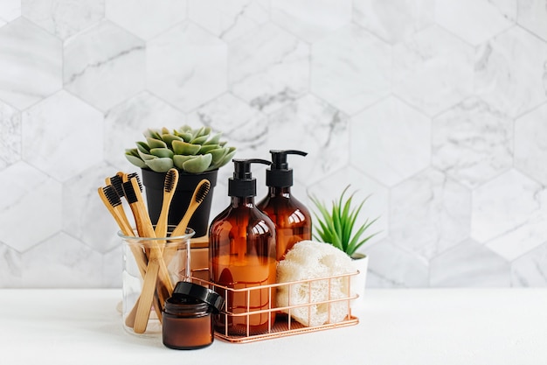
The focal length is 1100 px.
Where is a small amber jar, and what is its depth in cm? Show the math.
Position in the image: (187, 324)
Endpoints: (175, 297), (198, 347)
Apparent size = sqrt((198 - 175)^2 + (347 - 297)^2) = 55 px
Physical size ≈ 6.1 cm
Distance from the camera = focal length * physical size / apparent size = 1100 * 6.1 / 55 = 122.0 cm
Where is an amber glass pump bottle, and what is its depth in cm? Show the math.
Position in the image: (244, 256)
Endpoints: (240, 159), (245, 334)
Apparent size = sqrt((245 - 240)^2 + (334 - 159)^2) = 175 px
Physical size ≈ 19.8 cm
Distance from the camera = focal length * physical size / apparent size = 1100 * 19.8 / 175 = 124.5 cm
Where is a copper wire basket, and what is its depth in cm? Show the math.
Position in the image: (286, 311)
Endpoints: (193, 281), (350, 307)
Apparent size = sqrt((350 - 193)^2 + (307 - 281)^2) = 159 px
Physical size ≈ 18.6 cm
Distance from the camera = focal length * physical size / apparent size = 1100 * 18.6 / 159 = 128.7 cm
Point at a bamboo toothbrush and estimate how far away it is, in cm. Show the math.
Position in the image: (154, 256)
Endpoints: (135, 176), (145, 330)
Apparent size = sqrt((145 - 135)^2 + (330 - 176)^2) = 154 px
Physical size ≈ 17.6 cm
Distance from the camera = focal length * physical size / apparent size = 1100 * 17.6 / 154 = 125.7 cm
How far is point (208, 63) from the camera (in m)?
1.480
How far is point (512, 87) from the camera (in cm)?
152.4
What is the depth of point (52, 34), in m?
1.458
